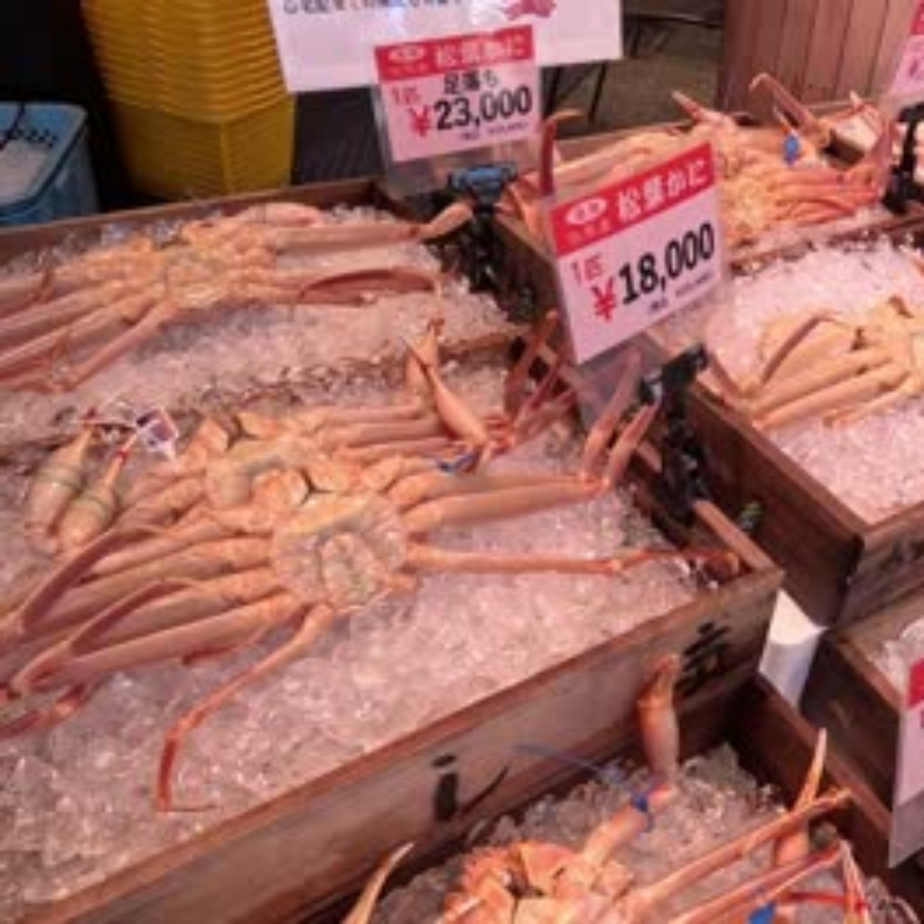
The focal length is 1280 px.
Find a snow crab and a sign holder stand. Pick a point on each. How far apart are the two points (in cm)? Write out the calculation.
Snow crab: at (908, 351), depth ≈ 113.5 cm
Sign holder stand: at (680, 432), depth ≈ 88.5 cm
Offset across the image ≈ 22.2 cm
Depth offset = 113.5 - 88.5 = 25.0 cm
Straight-line distance = √(offset across the image² + depth offset²) = √(22.2² + 25.0²) = 33.4 cm
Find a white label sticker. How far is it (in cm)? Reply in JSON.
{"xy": [638, 250], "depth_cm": 87.2}
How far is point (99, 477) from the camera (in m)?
0.883
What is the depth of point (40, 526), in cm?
83.5
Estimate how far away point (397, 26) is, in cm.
105.8
